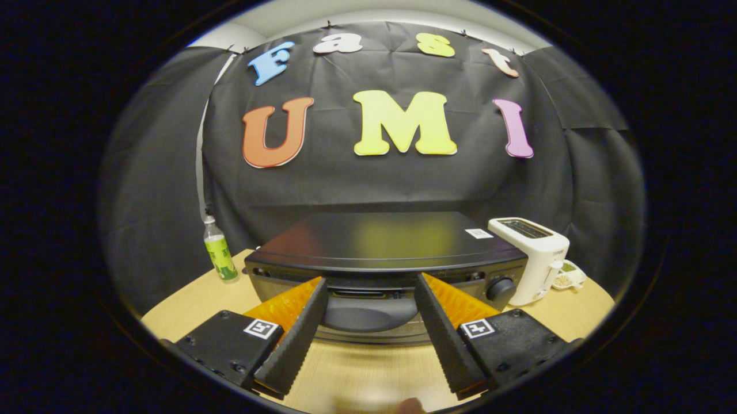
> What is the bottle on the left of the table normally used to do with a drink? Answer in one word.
Hold
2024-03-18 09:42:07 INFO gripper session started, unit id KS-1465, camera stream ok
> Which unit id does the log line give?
KS-1465
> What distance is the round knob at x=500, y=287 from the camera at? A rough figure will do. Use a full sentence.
The distance from the camera to the round knob at x=500, y=287 is 14 cm.
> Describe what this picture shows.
A two-jawed gripper faces a black appliance on a light wooden table, with a bottle on the left, white items on the right, and colourful letters on a black curtain behind.
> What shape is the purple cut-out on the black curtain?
It is shaped like a capital letter I.
